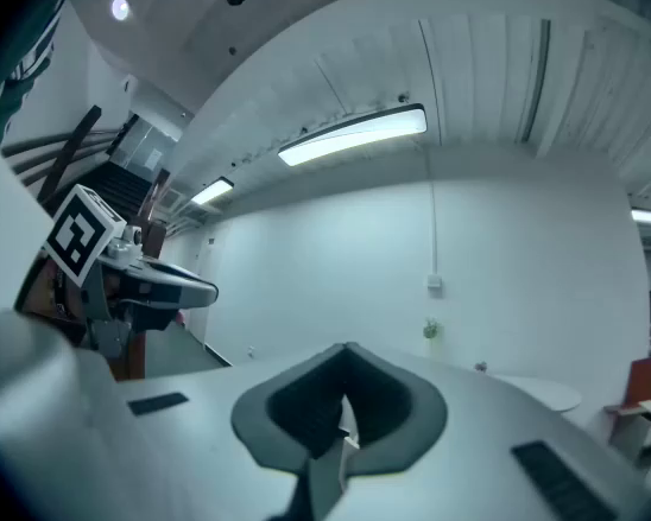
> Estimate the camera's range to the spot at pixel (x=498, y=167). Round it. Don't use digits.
Ninety-five centimetres
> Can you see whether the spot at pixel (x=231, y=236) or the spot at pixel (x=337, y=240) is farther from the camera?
The spot at pixel (x=231, y=236)
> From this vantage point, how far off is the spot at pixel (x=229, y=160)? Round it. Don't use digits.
Two hundred six centimetres
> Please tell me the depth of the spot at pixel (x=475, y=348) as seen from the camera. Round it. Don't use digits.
Eighty-three centimetres
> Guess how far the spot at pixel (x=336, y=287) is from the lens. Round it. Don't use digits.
One hundred fifty centimetres
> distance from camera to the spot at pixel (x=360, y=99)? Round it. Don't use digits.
One hundred eight centimetres
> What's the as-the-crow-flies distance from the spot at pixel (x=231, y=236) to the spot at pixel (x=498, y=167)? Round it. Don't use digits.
Three hundred forty-nine centimetres
